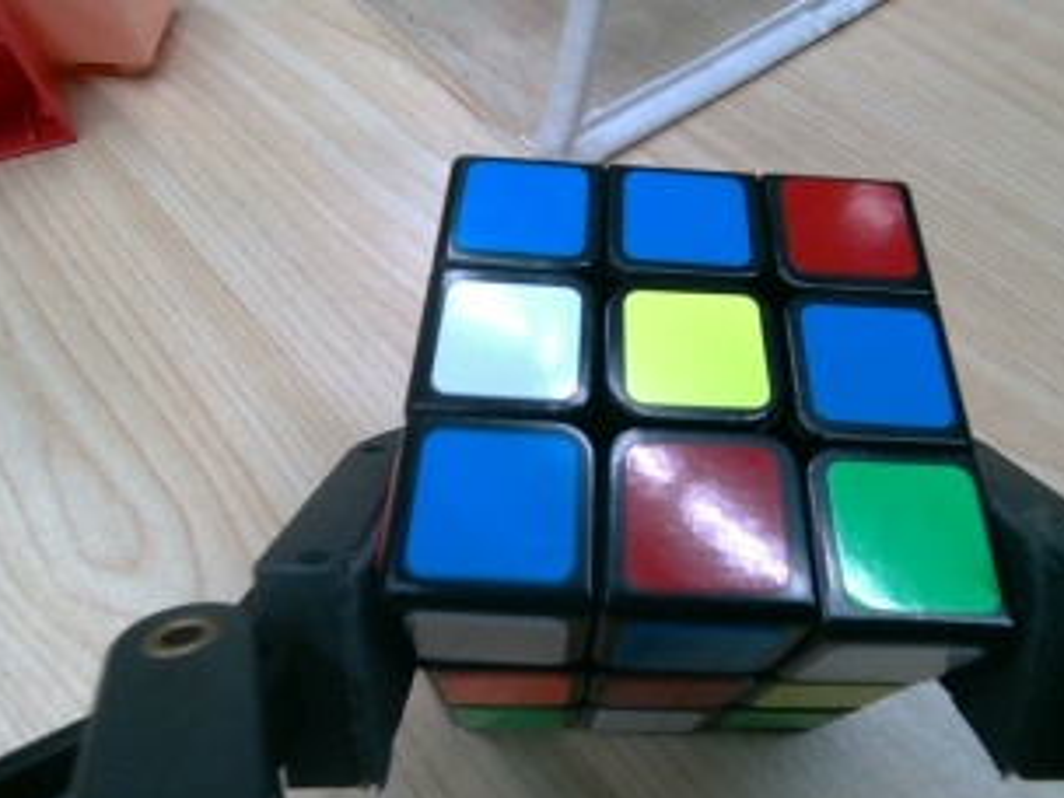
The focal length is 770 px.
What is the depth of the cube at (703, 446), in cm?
6.8
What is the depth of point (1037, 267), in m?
0.17
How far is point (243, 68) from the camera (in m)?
0.18
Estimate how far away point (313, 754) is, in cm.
6.7
